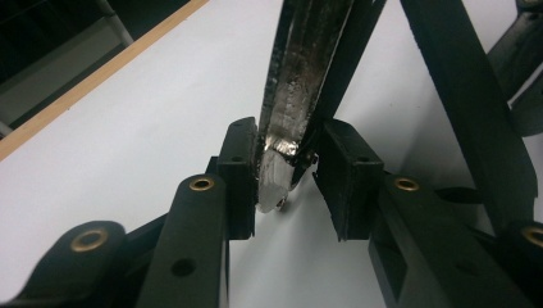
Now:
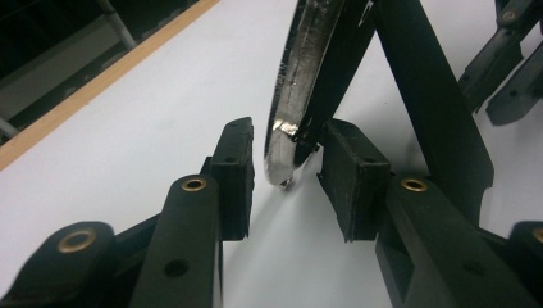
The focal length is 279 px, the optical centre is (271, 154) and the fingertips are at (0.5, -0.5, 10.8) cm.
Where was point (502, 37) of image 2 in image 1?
[525, 23]
